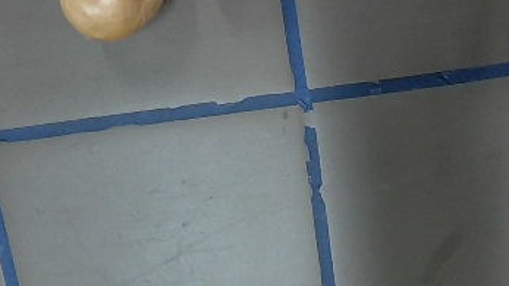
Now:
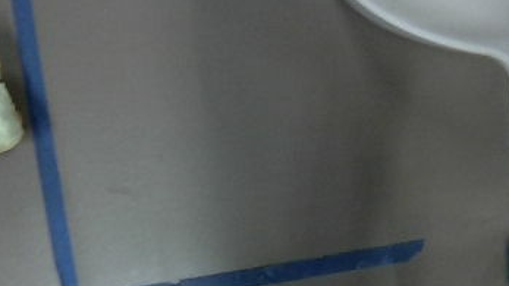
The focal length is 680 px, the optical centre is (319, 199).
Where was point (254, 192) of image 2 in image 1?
[438, 15]
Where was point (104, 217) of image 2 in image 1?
[327, 31]
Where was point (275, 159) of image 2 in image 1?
out of view
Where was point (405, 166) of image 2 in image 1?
out of view
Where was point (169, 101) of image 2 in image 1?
out of view
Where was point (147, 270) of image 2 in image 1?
[356, 72]
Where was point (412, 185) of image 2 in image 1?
out of view
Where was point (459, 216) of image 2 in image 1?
out of view
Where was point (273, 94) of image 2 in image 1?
out of view
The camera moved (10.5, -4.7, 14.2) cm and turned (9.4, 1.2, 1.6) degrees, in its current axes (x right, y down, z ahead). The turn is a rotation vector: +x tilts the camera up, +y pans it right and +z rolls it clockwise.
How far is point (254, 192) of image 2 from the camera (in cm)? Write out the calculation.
Match in image 1: (438, 15)
Lens distortion: small
With the camera's turn undone = (438, 15) rotated by (-9.4, -1.2, -1.6) degrees = (417, 128)
Shift in x = 417 - 254 = 163 px
Pixels from centre = 417 - 319 = 98 px
Depth = (focal length * move right - pixels from centre * move ahead) / shift = (680 * 10.5 - 98 * 14.2) / 163 = (7140 - 1391.6) / 163 = 5748.4 / 163 = 35.3 cm
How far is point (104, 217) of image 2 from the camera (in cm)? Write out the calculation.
Match in image 1: (327, 31)
Lens distortion: small
With the camera's turn undone = (327, 31) rotated by (-9.4, -1.2, -1.6) degrees = (310, 146)
Shift in x = 310 - 104 = 206 px
Pixels from centre = 310 - 319 = -9 px
Depth = (focal length * move right - pixels from centre * move ahead) / shift = (680 * 10.5 - (-9) * 14.2) / 206 = (7140 - (-127.8)) / 206 = 7267.8 / 206 = 35.3 cm
